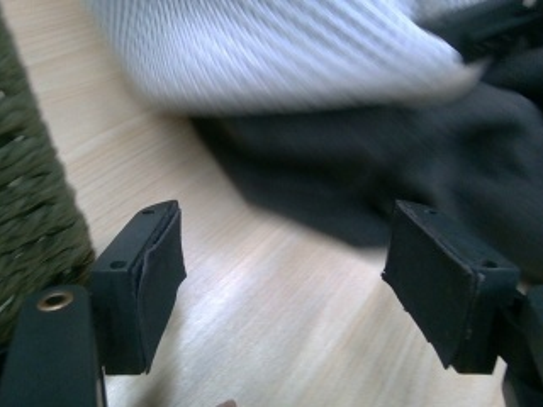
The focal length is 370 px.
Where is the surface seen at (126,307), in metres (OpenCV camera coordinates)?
(-0.028, 0.020, 0.069)

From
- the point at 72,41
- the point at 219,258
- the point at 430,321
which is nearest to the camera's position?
the point at 430,321

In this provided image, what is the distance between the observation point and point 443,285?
0.254 ft

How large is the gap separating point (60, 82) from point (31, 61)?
2.0 centimetres

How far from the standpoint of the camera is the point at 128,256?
73mm

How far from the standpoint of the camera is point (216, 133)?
0.167 m

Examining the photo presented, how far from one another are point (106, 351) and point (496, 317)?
0.244 feet

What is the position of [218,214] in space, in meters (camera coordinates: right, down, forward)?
(-0.021, 0.004, 0.144)

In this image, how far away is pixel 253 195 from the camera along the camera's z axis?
154mm

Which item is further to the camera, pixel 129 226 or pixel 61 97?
pixel 61 97

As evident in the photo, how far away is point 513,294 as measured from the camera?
6.9 cm

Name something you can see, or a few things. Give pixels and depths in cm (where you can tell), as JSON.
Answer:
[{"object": "mesh bag", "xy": [272, 51]}, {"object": "dark garment", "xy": [484, 153], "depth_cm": 18.4}]

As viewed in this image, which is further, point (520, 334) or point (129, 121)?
point (129, 121)

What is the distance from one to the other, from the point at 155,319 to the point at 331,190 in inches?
4.10

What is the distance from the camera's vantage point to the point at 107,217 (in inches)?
5.18

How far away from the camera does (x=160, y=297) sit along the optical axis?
8.3 centimetres

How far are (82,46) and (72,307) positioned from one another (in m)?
0.169

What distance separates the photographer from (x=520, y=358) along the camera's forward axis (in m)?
0.064
